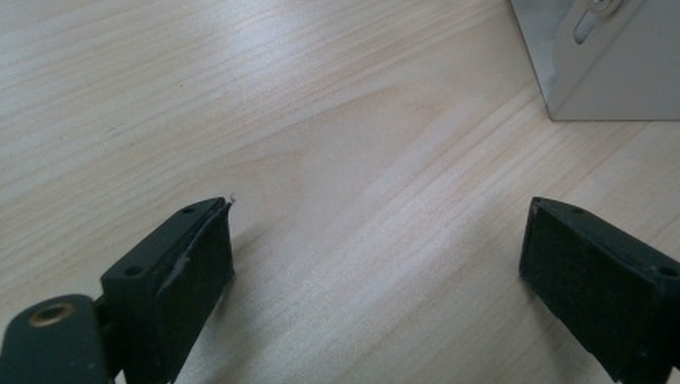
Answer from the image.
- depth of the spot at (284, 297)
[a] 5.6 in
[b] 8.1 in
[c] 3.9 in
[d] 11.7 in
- c
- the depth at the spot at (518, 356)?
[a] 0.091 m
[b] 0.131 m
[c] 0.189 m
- a
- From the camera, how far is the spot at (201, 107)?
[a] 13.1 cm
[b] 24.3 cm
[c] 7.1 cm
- a
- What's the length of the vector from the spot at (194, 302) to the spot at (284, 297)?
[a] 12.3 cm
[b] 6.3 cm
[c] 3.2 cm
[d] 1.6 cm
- c
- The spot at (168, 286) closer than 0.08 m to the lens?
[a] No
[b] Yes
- b
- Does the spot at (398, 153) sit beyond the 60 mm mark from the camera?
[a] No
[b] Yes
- b
